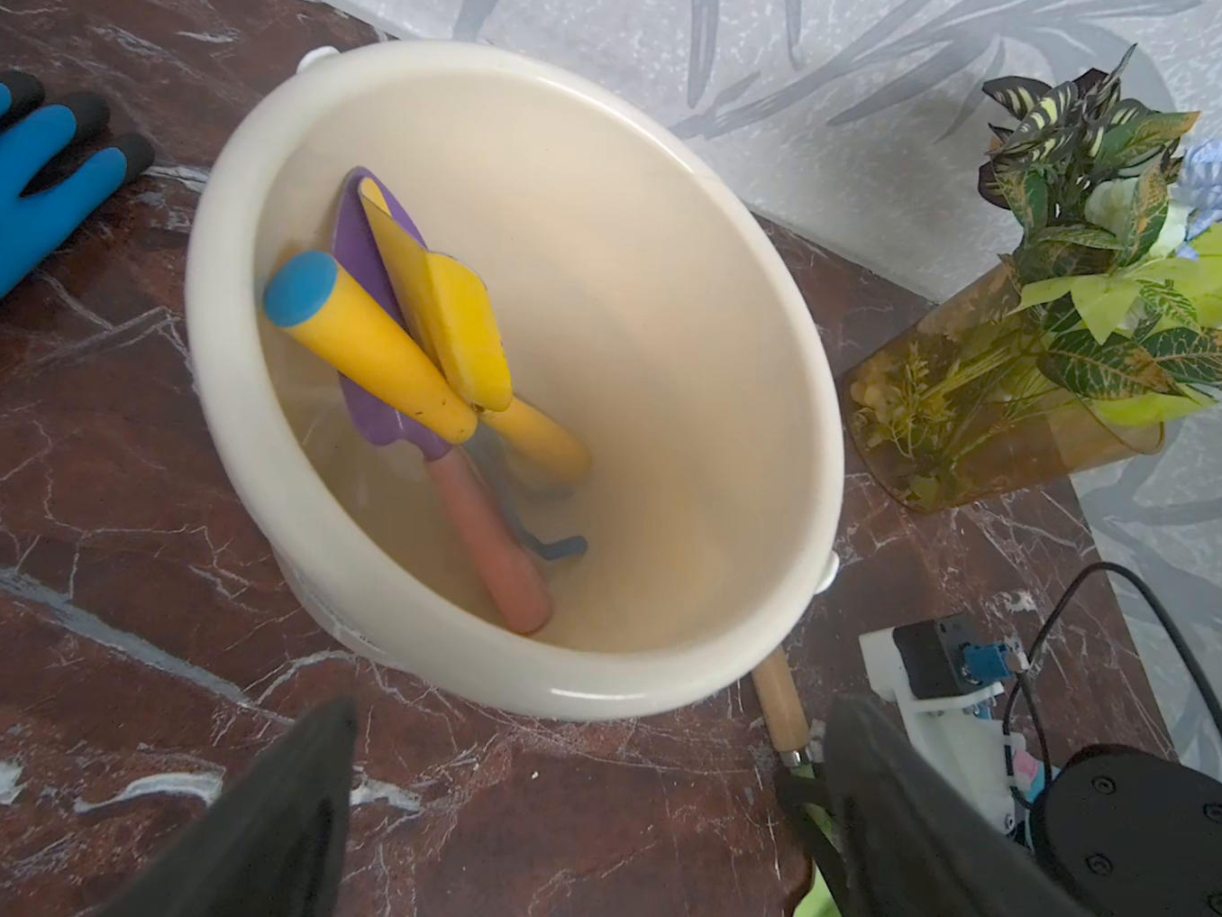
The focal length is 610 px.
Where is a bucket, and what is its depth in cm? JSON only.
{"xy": [659, 336], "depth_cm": 30.2}
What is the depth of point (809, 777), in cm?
34.8
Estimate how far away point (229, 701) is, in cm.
25.3
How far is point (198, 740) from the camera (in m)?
0.243
